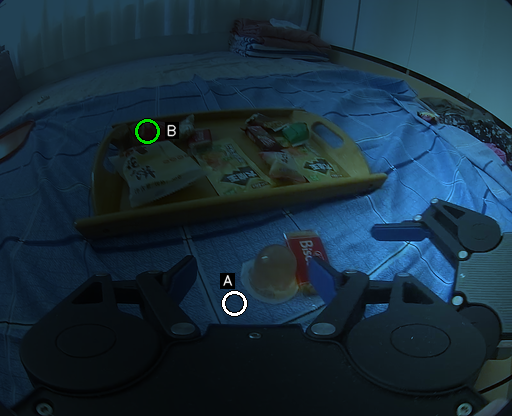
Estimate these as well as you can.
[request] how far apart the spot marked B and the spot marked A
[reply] They're about 25.9 cm apart.
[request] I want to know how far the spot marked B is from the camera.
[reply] 30.4 cm, roughly.
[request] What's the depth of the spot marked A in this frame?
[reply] The depth is 17.2 cm.
